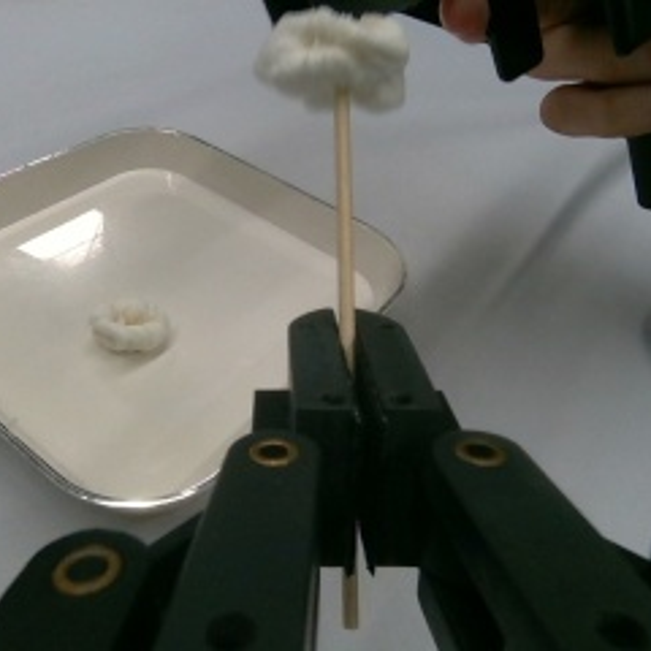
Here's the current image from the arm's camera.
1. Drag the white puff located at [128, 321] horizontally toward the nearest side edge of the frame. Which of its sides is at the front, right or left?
left
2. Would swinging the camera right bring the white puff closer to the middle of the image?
no
